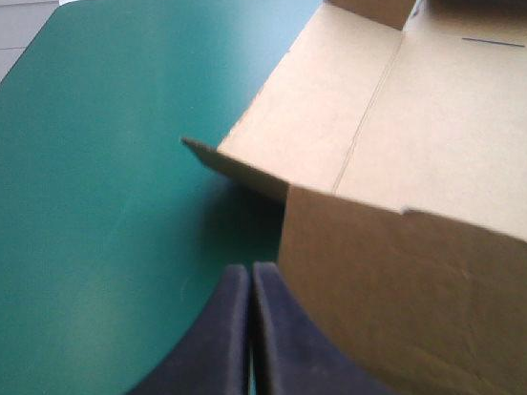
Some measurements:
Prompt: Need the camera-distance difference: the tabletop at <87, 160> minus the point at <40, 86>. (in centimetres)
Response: -10.0

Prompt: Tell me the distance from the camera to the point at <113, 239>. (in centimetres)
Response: 36.2

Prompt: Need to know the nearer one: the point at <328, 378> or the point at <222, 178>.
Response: point at <328, 378>

